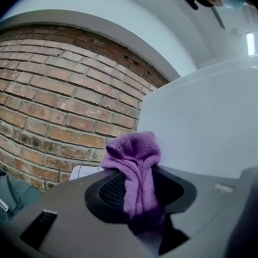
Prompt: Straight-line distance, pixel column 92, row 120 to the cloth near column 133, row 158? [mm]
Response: 279mm

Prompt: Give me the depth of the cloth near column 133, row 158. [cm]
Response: 8.5cm

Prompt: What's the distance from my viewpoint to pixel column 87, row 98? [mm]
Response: 297mm

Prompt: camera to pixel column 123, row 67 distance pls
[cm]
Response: 37.7cm

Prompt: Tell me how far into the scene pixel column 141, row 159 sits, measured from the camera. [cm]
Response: 8.8cm

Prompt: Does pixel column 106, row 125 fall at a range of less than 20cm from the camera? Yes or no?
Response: no

